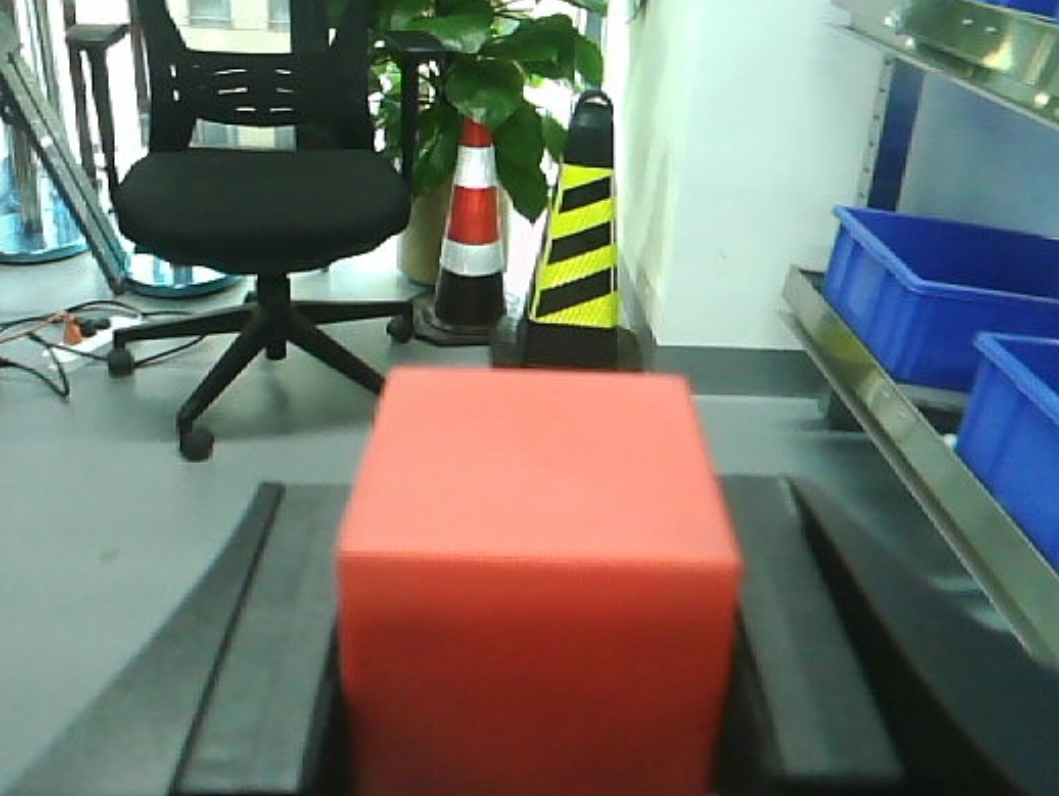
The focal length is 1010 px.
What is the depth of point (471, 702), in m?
0.081
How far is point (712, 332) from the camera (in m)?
2.069
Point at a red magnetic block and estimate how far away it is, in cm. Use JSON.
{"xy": [540, 561], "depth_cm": 7.7}
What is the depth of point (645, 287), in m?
2.189
